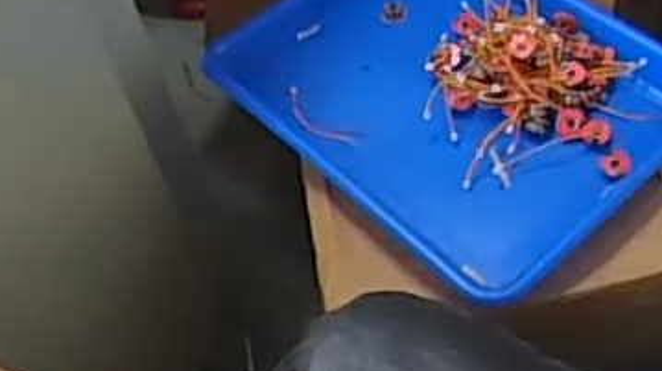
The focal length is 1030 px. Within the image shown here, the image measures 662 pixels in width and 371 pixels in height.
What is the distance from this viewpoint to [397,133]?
76.9cm

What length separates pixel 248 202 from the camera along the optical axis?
46.65 inches

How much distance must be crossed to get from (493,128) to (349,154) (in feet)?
0.35

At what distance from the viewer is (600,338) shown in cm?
69.4

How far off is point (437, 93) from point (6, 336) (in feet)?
1.27

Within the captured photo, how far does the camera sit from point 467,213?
712 mm

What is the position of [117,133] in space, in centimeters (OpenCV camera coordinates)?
(-15.8, -4.0, 80.0)

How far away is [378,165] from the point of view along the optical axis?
745 mm

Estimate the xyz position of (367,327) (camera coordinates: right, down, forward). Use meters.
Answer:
(0.019, 0.070, 0.520)

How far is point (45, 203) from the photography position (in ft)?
2.68

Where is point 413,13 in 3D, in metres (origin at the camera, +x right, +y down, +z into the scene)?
(0.068, -0.141, 0.845)

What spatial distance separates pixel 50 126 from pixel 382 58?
0.25m

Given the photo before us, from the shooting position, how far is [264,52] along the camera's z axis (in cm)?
81.8

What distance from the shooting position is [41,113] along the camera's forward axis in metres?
0.78

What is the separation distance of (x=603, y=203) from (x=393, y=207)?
0.14m

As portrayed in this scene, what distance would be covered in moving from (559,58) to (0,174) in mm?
421

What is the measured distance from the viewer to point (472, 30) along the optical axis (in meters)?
0.79
